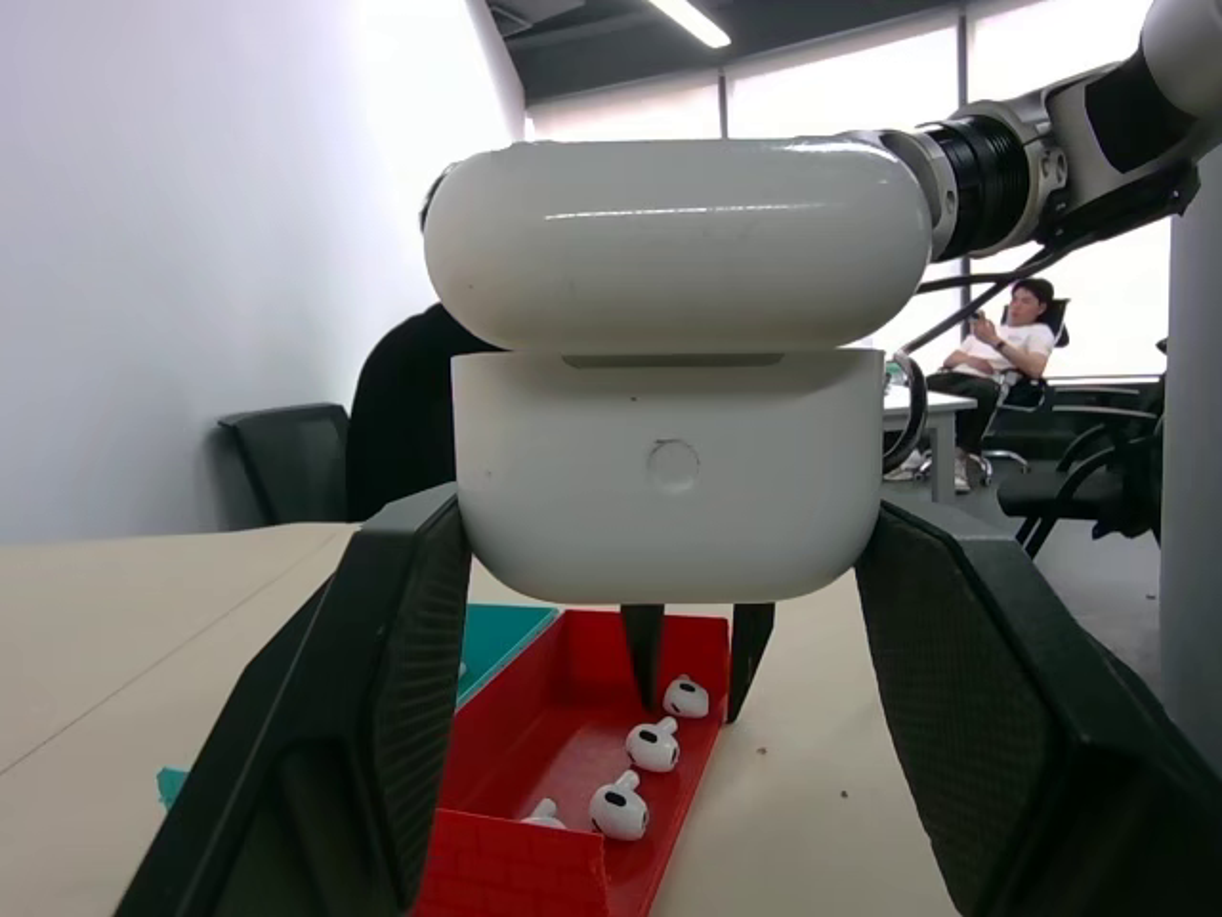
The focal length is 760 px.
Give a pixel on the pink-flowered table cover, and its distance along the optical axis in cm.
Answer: I can't tell, because I don't see any pink-flowered table cover.
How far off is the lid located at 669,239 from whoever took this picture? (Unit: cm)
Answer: Approximately 7.0 cm.
